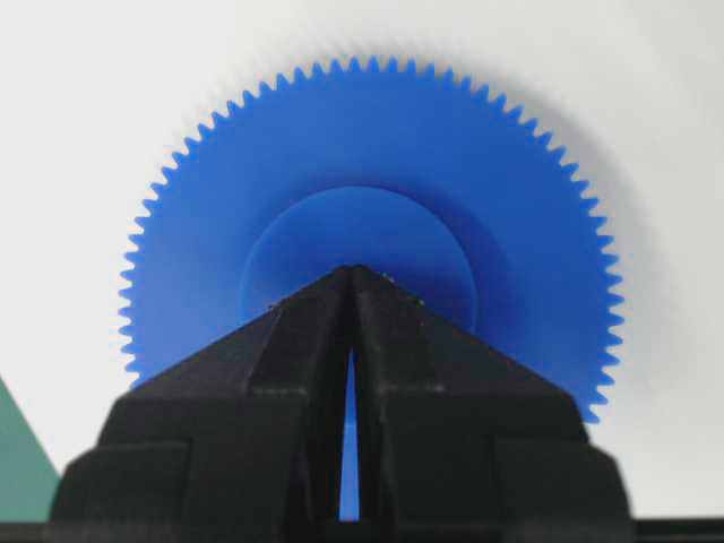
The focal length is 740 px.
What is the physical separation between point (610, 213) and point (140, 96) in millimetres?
119

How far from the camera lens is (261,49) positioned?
17.9cm

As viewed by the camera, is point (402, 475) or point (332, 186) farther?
point (332, 186)

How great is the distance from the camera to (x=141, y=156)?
189mm

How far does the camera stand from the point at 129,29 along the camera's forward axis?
185mm

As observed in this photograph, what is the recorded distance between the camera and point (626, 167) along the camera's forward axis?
0.169m

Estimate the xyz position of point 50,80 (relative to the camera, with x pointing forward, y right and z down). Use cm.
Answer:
(19.0, -7.9, -5.2)

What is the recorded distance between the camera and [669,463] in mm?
175

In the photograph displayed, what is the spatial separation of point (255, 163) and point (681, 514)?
0.433 ft

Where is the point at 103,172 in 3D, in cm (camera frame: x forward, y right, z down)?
(19.2, -6.6, -2.9)

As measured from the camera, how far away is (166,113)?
0.186 m

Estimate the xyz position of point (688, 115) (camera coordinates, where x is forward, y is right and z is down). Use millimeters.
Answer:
(167, 75, -38)

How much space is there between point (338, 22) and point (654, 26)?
72 millimetres

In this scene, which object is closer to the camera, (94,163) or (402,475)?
(402,475)

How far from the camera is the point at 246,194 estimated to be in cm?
17.2

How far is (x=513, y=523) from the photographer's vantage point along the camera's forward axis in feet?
0.211

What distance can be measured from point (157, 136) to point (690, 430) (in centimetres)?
14.8

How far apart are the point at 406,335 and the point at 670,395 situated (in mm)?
94

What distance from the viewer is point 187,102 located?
184 millimetres

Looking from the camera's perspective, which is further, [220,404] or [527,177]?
[527,177]

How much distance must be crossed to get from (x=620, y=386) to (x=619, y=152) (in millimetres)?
55
